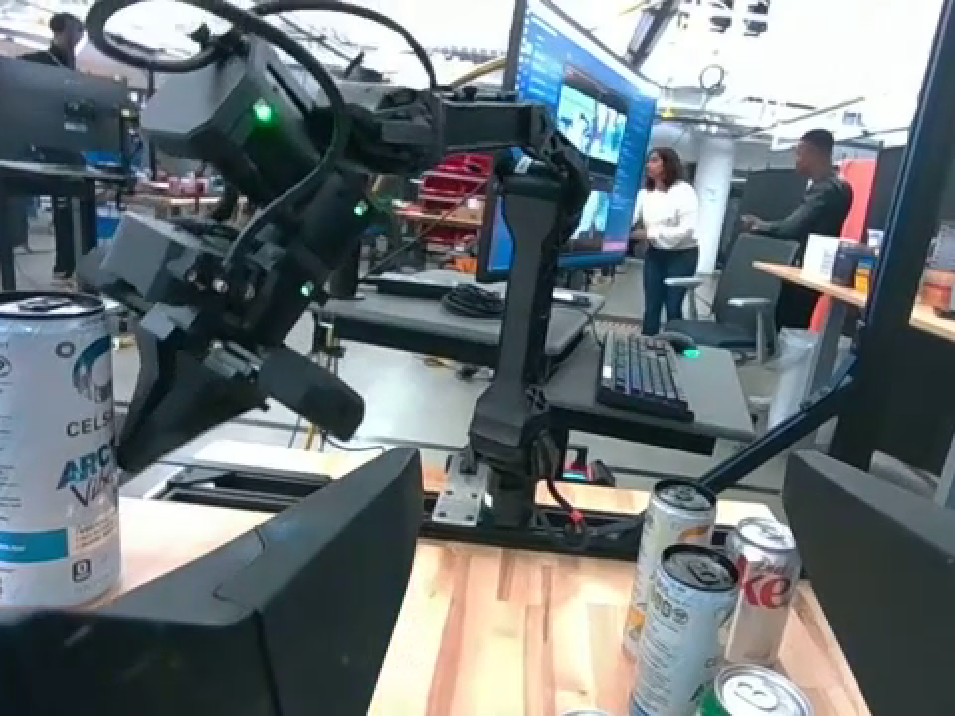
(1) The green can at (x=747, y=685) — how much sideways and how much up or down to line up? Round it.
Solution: 11 cm to the right; 25 cm down
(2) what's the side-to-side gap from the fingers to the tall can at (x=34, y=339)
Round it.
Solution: 24 cm to the left
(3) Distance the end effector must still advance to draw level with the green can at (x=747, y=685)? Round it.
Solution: 19 cm
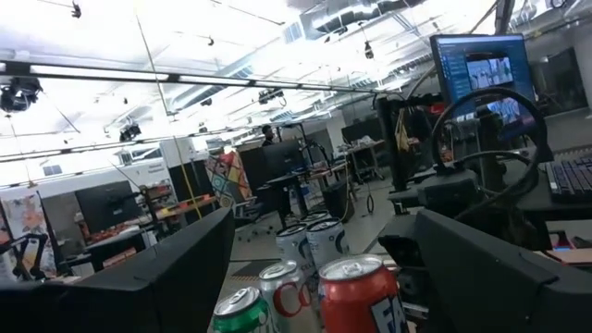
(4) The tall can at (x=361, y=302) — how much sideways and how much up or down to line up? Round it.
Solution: 3 cm to the right; 11 cm down
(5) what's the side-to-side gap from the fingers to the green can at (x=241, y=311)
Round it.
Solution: 7 cm to the left
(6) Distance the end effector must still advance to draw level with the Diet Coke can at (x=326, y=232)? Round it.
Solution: 27 cm
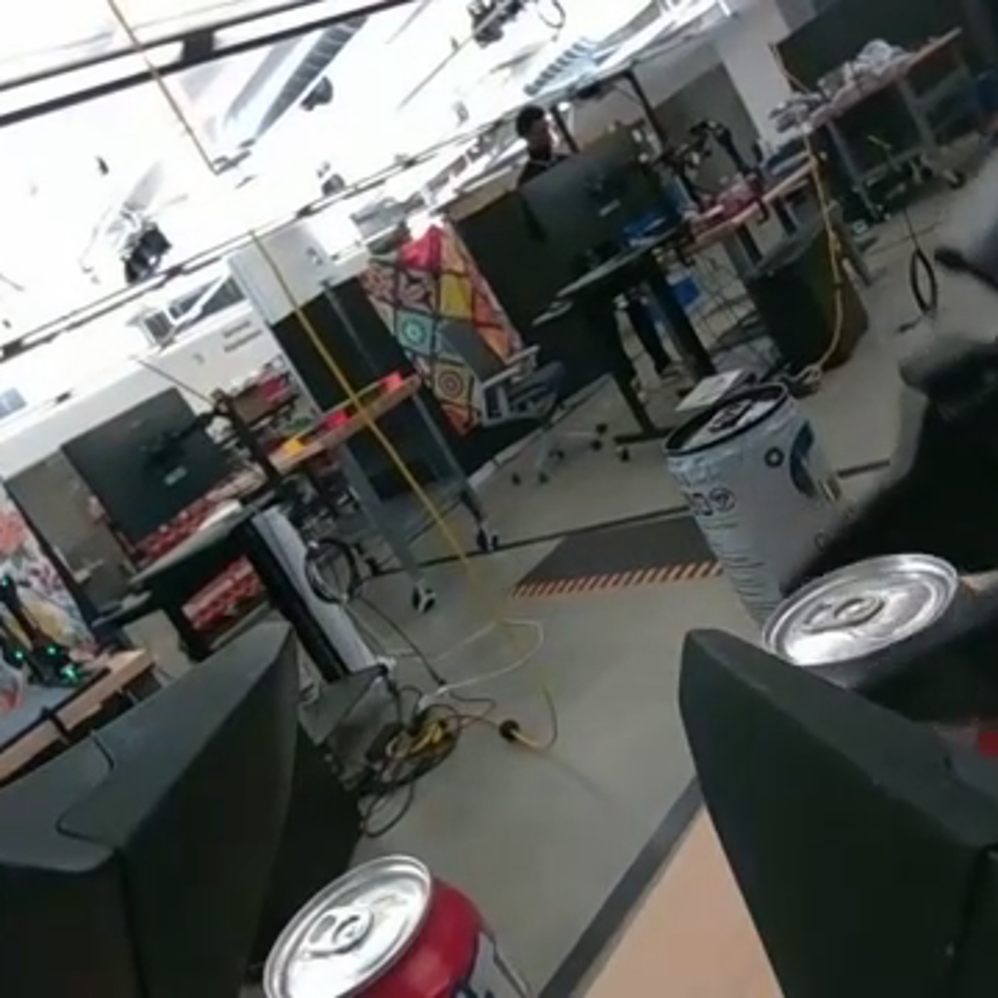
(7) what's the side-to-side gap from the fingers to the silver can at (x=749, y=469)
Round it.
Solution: 12 cm to the right
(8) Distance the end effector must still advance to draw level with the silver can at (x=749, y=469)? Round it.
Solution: 23 cm
